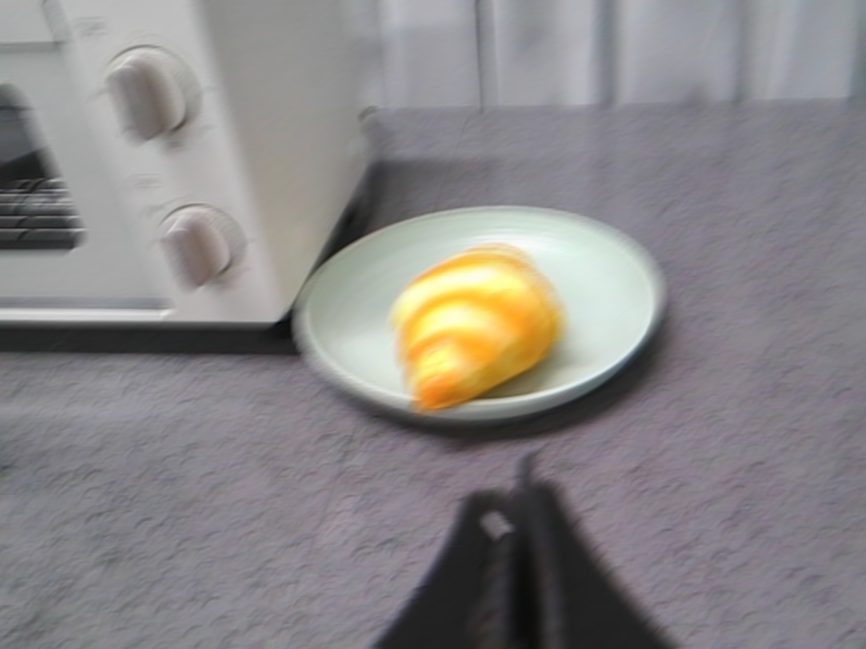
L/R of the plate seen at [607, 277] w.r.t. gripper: Right
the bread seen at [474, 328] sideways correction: Left by 1.6 centimeters
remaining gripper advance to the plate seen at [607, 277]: 34.0 centimeters
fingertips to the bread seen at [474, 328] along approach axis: 23.0 centimeters
